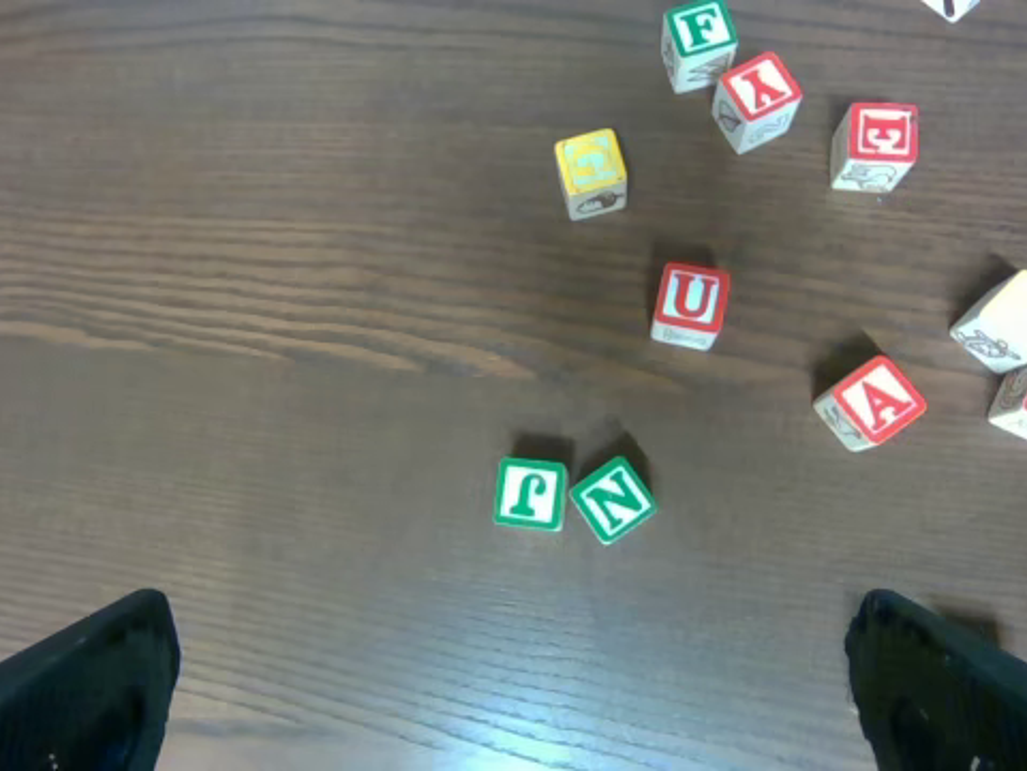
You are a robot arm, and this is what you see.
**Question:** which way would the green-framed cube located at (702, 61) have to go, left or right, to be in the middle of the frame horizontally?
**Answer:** left

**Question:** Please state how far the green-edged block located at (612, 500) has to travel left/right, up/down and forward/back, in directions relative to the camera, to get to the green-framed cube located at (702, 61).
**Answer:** right by 5 cm, up by 22 cm, forward by 5 cm

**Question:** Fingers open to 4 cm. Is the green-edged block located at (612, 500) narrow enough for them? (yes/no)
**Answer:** yes

